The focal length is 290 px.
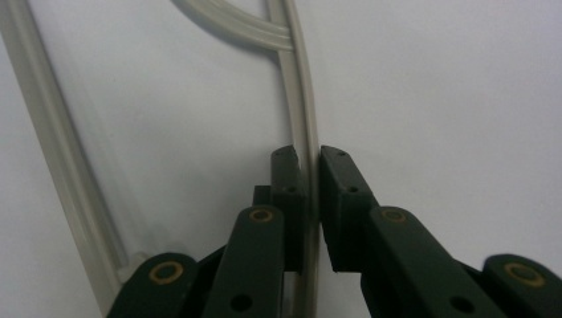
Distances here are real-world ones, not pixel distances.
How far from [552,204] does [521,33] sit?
0.239ft

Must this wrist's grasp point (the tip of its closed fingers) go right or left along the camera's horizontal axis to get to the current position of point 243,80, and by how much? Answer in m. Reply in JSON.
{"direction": "left", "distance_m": 0.023}

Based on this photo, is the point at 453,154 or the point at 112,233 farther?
the point at 453,154

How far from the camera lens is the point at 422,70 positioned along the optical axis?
11.7cm

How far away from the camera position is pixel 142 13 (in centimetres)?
10.9

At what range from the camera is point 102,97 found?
0.352 ft

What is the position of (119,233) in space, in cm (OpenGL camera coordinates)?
(-5.5, -2.6, -9.9)

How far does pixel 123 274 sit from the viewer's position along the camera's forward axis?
0.086 metres

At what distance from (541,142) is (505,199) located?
2.9cm

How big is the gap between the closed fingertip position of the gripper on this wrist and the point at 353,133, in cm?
2.6

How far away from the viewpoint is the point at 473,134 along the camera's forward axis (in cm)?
11.8

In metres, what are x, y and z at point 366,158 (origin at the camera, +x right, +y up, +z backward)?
(0.034, 0.000, -0.114)

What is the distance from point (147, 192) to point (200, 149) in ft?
0.083

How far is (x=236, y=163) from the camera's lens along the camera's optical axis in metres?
0.110

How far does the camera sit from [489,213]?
11.7cm

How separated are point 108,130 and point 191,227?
0.156 ft

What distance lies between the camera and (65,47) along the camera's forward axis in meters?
0.107

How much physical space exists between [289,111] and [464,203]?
0.081m

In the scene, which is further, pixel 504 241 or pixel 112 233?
pixel 504 241

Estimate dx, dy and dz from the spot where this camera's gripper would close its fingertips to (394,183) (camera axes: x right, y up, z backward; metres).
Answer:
(0.037, -0.003, -0.002)

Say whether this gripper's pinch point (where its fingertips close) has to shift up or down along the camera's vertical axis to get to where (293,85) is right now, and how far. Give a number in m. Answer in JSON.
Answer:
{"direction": "up", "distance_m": 0.033}

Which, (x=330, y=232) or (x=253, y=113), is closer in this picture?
(x=330, y=232)

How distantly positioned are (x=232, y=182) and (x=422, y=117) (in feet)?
0.263

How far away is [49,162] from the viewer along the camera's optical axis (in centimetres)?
8.5

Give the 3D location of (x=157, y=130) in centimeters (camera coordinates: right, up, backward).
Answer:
(-4.7, 1.1, -10.8)
